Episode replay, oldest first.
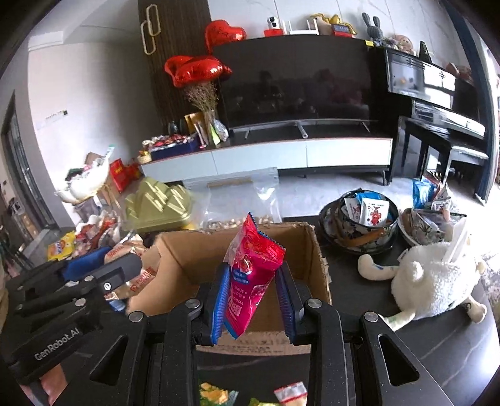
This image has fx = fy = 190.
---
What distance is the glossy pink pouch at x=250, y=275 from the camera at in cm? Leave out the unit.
11.1
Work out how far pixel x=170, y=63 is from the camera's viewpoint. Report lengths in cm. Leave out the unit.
104.3
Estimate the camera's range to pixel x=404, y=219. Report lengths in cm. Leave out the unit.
39.2
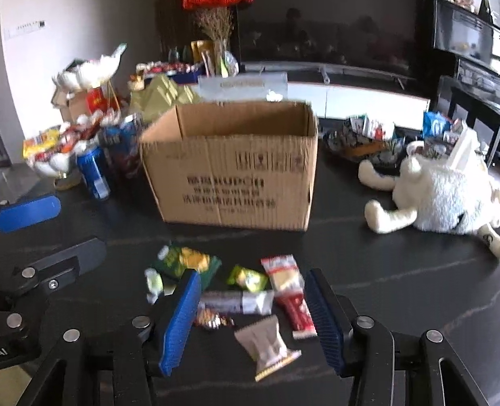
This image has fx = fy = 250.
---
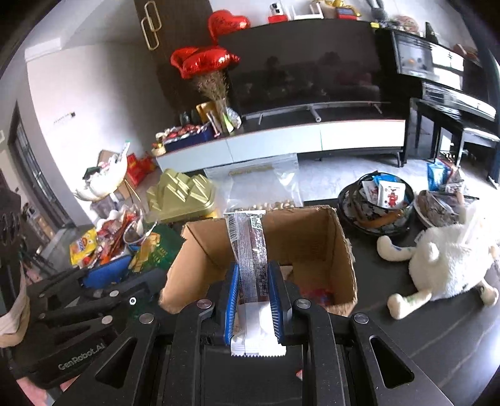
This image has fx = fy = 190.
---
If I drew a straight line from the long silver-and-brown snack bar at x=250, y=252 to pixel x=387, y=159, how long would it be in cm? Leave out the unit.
164.5
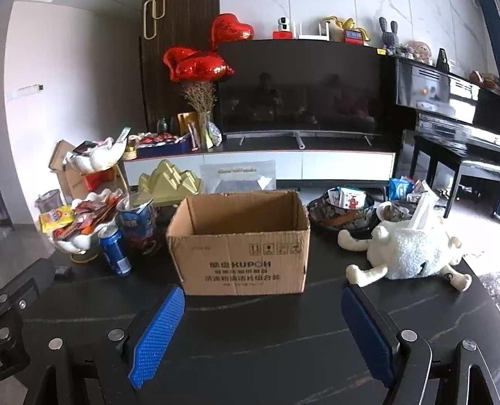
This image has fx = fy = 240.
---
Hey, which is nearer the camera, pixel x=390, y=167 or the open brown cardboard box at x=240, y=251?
open brown cardboard box at x=240, y=251
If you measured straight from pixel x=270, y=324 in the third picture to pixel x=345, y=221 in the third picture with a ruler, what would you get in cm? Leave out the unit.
38.7
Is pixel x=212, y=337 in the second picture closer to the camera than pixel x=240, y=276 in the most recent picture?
Yes.
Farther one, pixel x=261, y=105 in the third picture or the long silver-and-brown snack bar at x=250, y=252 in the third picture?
pixel x=261, y=105 in the third picture
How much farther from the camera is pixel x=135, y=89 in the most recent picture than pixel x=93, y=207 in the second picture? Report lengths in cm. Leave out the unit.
275.3
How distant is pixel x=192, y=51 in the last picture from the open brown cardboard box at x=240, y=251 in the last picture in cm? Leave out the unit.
161.8
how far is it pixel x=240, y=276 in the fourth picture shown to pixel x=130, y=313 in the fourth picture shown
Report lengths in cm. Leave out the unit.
24.2
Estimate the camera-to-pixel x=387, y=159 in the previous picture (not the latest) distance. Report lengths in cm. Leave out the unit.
125.1
